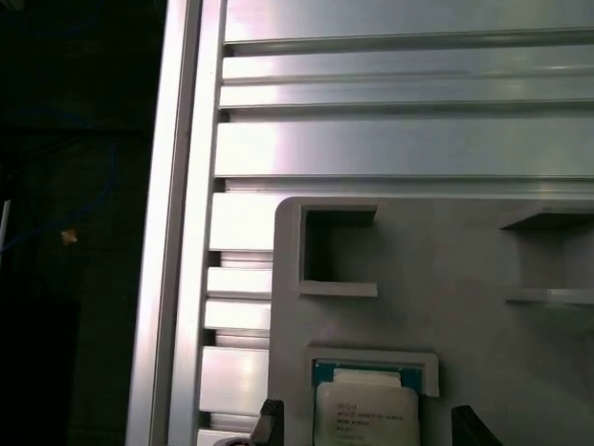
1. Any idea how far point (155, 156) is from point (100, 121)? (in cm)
about 112.0 cm
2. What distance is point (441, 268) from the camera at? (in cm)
about 17.8 cm
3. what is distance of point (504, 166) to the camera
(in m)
about 0.189 m
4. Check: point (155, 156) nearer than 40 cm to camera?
yes
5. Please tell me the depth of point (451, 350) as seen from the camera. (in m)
about 0.172 m
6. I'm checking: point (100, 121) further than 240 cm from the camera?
no
